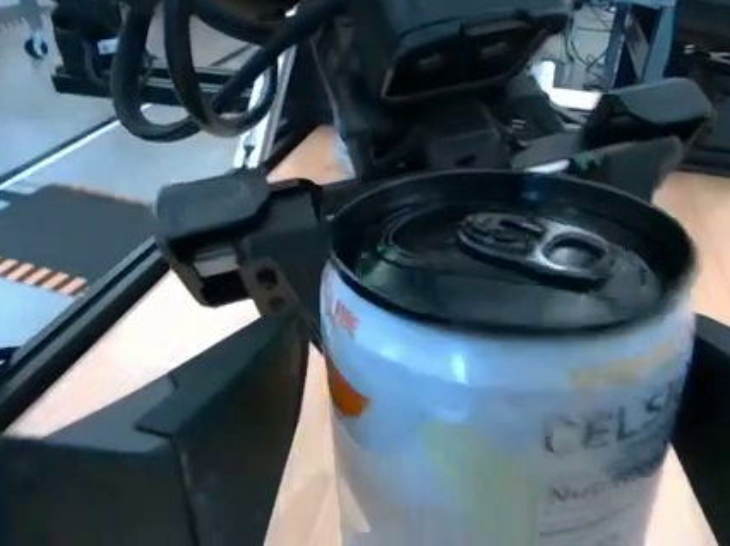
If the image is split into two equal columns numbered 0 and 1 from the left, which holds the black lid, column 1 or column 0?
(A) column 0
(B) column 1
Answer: (B) column 1
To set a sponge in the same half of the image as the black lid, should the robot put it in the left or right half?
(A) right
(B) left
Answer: (A) right
